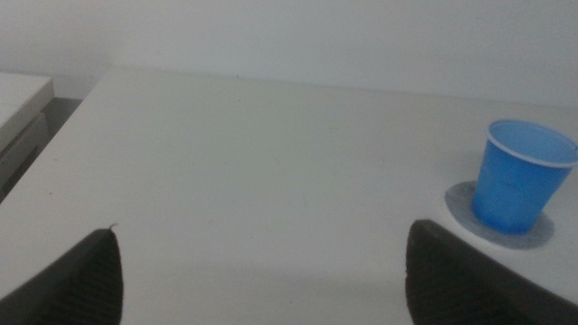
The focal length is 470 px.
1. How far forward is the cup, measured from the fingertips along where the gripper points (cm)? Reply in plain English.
21.8 cm along the approach axis.
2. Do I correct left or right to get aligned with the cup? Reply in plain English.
That's right.
